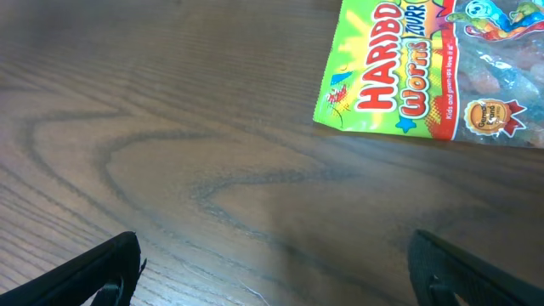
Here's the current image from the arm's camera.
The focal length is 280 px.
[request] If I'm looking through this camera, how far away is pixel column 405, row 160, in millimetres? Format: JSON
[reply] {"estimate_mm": 183}
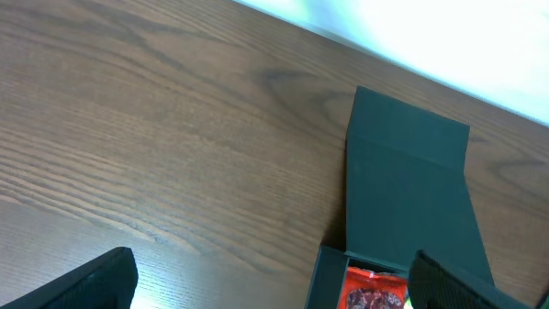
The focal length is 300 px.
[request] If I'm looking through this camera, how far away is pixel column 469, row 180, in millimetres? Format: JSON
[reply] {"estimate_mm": 470}
